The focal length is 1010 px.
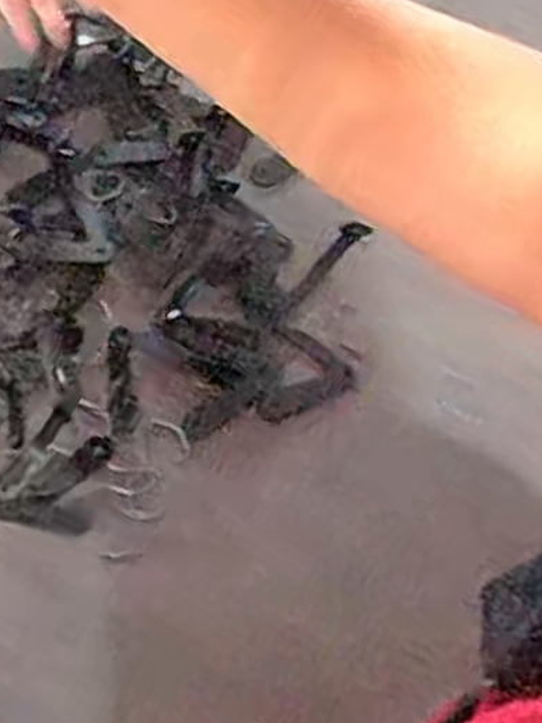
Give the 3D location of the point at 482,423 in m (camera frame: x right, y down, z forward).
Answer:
(0.145, 0.042, 0.725)

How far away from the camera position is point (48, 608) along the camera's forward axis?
0.650m

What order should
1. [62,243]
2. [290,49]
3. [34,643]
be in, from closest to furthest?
[290,49]
[34,643]
[62,243]

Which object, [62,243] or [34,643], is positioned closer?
[34,643]

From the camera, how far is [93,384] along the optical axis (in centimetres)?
69.1

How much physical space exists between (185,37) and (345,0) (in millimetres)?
56

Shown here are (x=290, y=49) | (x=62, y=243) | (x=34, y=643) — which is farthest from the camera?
(x=62, y=243)

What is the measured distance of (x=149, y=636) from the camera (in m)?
0.660

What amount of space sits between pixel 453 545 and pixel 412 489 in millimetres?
44

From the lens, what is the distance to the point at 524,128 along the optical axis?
338mm

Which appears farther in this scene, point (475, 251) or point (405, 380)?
point (405, 380)

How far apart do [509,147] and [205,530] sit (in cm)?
40.8

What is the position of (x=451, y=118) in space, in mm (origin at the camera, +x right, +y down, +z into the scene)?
(60, -81, 338)

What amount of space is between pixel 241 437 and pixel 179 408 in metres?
0.047

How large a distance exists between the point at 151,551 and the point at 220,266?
0.677ft

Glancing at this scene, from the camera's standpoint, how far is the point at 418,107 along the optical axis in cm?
33.8

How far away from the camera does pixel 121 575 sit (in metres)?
0.665

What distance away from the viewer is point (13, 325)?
0.687 meters

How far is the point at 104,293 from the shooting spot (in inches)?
28.09

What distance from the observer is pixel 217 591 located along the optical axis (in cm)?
67.4

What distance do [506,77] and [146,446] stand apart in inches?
16.51

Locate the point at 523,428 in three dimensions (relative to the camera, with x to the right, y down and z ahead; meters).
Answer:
(0.172, 0.044, 0.723)

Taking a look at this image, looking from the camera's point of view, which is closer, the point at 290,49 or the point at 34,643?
the point at 290,49
